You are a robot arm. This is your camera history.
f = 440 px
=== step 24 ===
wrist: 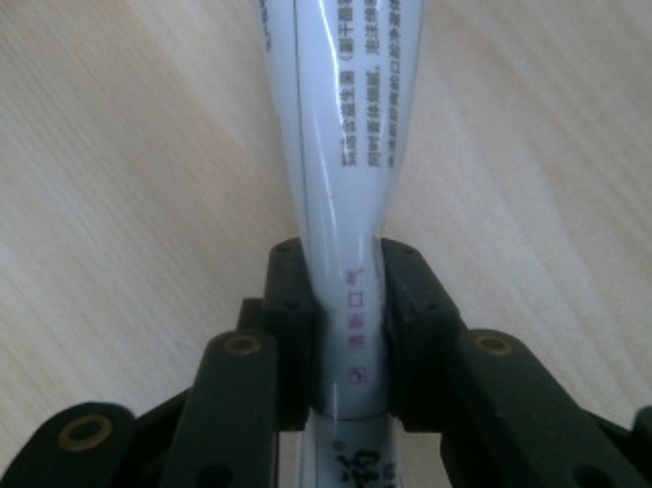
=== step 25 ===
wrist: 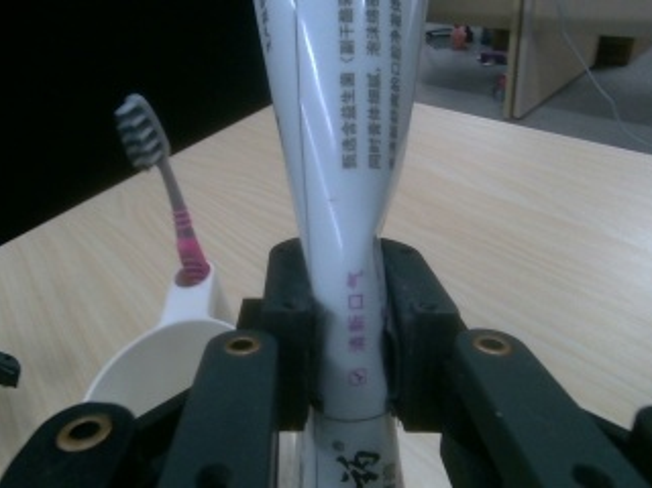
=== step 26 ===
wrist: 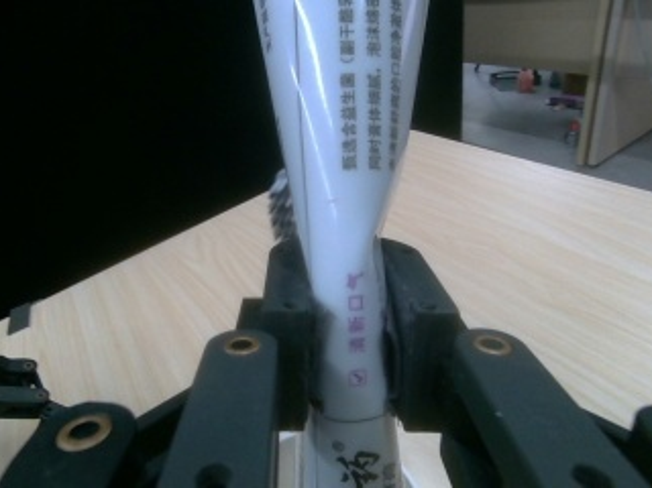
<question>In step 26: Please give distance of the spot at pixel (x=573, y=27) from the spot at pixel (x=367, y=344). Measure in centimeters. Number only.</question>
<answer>190.9</answer>
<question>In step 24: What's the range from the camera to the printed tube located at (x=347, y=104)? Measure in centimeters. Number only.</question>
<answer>7.2</answer>
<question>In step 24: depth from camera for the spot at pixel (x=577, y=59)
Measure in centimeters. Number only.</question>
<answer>12.2</answer>
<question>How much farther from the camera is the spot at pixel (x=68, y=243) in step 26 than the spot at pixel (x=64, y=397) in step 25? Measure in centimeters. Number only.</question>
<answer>28.8</answer>
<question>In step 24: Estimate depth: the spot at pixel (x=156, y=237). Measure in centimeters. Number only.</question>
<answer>12.2</answer>
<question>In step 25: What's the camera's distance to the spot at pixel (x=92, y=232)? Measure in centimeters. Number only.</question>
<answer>45.2</answer>
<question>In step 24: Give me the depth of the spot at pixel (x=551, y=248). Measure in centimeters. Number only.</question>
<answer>12.7</answer>
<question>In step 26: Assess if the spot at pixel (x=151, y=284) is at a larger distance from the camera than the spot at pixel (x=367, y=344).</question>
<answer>yes</answer>
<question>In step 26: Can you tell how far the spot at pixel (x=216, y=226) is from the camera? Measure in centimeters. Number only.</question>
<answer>50.8</answer>
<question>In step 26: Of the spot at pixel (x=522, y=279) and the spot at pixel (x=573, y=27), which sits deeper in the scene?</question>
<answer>spot at pixel (x=573, y=27)</answer>
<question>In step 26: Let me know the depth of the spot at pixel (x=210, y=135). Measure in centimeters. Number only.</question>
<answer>64.2</answer>
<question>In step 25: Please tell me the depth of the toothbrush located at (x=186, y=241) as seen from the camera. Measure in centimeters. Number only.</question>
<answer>22.1</answer>
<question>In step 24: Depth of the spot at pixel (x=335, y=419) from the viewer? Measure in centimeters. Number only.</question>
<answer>8.1</answer>
